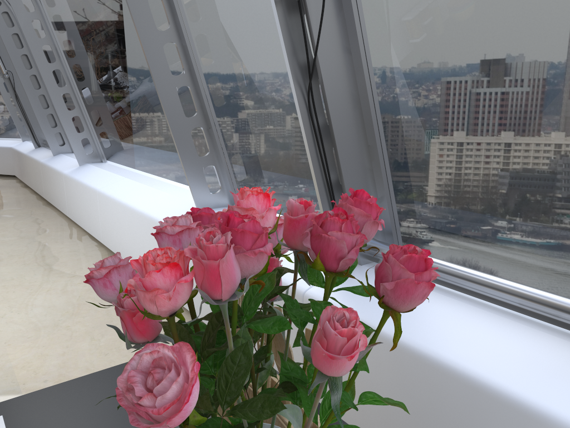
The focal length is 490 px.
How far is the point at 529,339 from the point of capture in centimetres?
172

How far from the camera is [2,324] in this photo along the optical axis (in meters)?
3.51

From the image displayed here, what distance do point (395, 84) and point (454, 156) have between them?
0.39 meters

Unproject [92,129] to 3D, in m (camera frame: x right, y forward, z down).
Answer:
(-2.48, 6.37, -1.09)

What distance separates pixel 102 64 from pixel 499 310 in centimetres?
446

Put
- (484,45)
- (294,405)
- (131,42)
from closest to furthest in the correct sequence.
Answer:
(294,405), (484,45), (131,42)

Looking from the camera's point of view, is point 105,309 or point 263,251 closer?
point 263,251

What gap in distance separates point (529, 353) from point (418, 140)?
93 centimetres

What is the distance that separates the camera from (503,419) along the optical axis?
1566 mm

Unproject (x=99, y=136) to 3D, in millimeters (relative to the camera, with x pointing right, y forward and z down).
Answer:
(-2337, 6233, -973)

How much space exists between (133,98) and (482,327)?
3.88 m

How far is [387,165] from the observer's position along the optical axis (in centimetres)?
231

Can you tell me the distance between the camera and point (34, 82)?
24.2 feet

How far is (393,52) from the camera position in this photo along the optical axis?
201 centimetres

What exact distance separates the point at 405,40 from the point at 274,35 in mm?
869

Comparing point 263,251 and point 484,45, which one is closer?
point 263,251

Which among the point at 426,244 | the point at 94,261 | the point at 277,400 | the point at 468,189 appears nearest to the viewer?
the point at 277,400

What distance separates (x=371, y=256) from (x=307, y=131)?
716mm

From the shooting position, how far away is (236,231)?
1.45 ft

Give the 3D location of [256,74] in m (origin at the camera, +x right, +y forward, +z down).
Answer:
(-0.16, 2.86, -0.81)

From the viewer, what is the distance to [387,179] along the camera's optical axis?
2.35 metres

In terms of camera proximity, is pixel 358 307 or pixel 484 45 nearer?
pixel 484 45

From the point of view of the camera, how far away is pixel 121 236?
4663 mm
